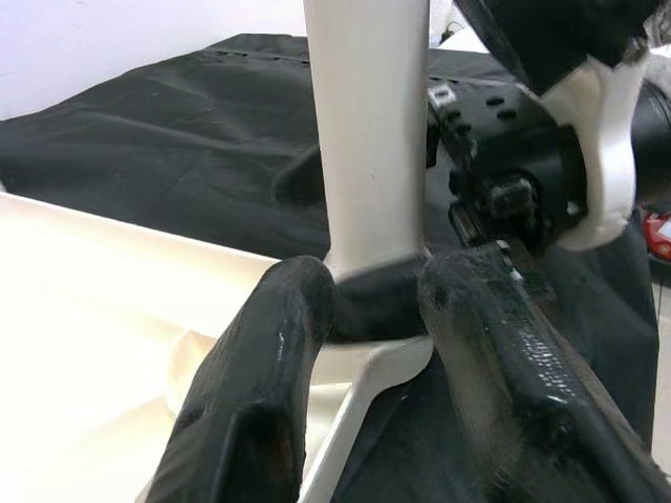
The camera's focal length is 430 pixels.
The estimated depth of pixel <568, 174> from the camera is 0.133 m.
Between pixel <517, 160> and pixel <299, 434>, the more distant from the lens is pixel <517, 160>.
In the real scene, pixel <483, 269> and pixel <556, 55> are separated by 0.061 m, point to point.
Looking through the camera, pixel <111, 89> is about 0.503 m away.
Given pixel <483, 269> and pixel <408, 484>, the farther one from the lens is pixel <408, 484>.
